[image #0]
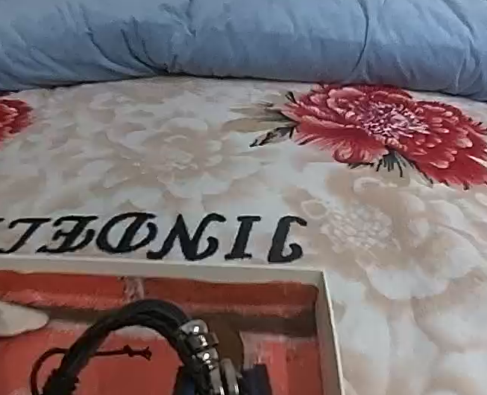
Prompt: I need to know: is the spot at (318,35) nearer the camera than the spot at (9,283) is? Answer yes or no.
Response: no

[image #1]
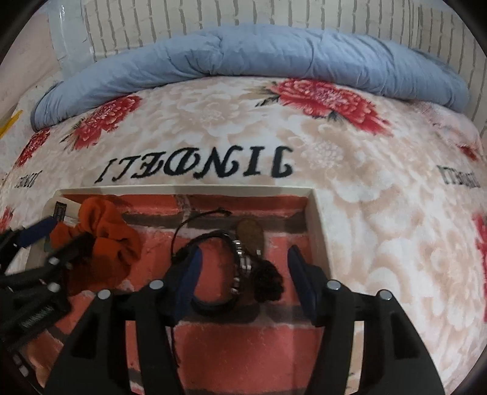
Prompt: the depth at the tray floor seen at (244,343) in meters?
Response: 0.109 m

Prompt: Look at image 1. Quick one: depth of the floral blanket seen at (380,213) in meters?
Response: 0.164 m

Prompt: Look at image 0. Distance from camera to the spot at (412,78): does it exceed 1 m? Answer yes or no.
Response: no

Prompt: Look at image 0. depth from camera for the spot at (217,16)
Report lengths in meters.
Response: 0.615 m

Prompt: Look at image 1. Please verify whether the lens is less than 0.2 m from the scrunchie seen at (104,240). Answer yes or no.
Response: yes

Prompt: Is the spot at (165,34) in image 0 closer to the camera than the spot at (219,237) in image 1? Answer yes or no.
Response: no

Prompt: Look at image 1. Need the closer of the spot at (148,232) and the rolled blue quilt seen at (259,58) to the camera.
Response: the spot at (148,232)

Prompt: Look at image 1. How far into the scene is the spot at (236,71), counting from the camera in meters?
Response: 0.413 m

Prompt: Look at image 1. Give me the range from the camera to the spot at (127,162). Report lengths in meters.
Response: 0.234 m

